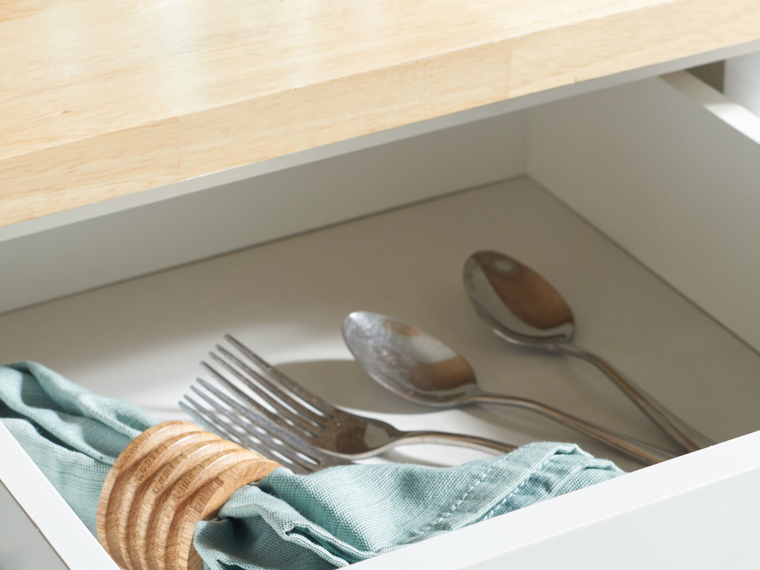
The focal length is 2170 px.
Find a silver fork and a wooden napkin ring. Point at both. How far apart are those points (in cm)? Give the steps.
Silver fork: pixel (297, 416), depth ~ 81.3 cm
Wooden napkin ring: pixel (170, 501), depth ~ 69.6 cm
Gap across the image ~ 4.3 cm
Depth gap = 81.3 - 69.6 = 11.7 cm
Straight-line distance = sqrt(gap across the image**2 + depth gap**2) = sqrt(4.3**2 + 11.7**2) = 12.5 cm
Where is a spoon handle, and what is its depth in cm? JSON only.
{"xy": [579, 425], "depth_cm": 80.8}
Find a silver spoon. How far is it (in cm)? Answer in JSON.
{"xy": [453, 377], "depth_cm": 84.1}
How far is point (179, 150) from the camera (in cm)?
70.8
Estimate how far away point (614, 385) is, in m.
0.852
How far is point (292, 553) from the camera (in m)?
0.677
